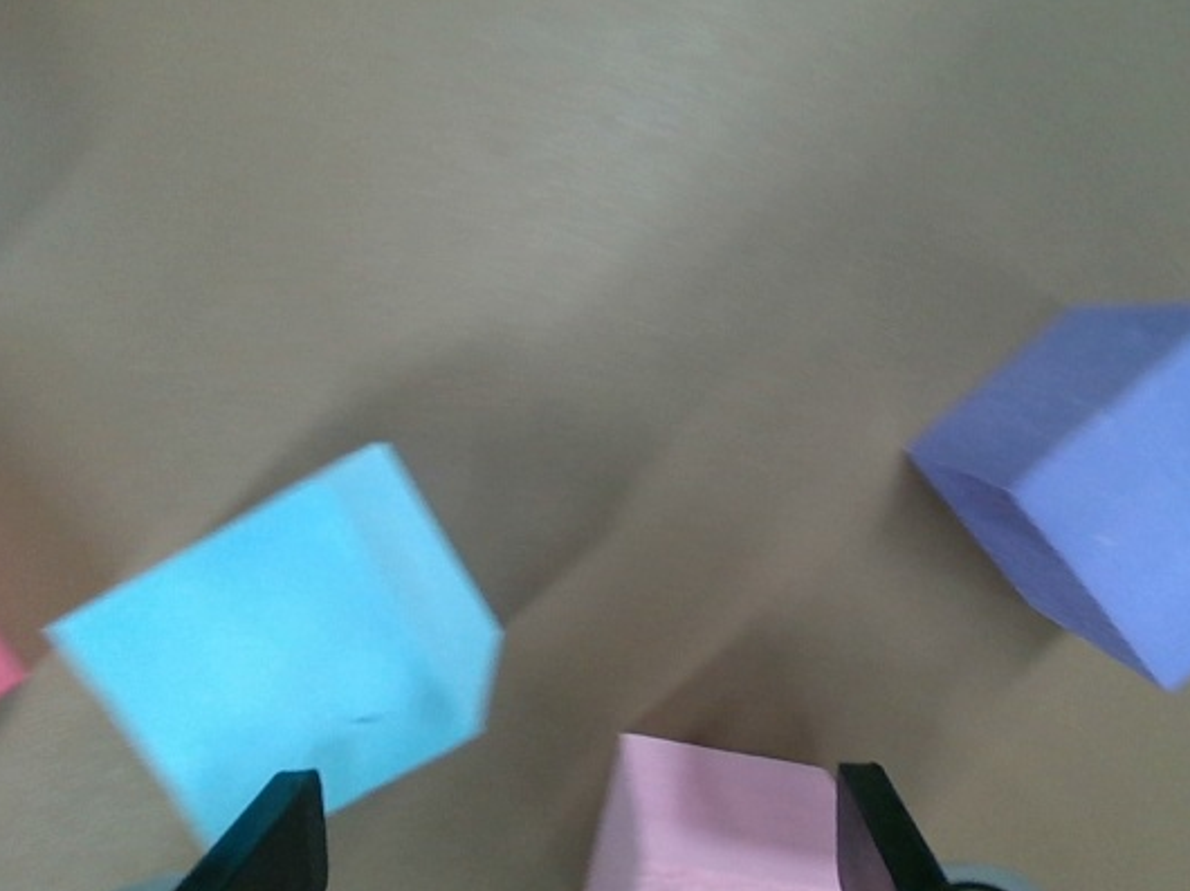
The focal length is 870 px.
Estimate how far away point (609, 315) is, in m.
0.225
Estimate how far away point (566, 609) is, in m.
0.235
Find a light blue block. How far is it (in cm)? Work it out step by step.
Position in the image: (322, 638)
Edge pixels: (217, 532), (367, 793)
Apparent span = sqrt((367 - 217)**2 + (793 - 532)**2) = 301 px
Actual span ~ 6.0 cm
Distance from the camera = focal length * actual span / apparent span = 870 * 6.0 / 301 = 17.3 cm
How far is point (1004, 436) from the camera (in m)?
0.203
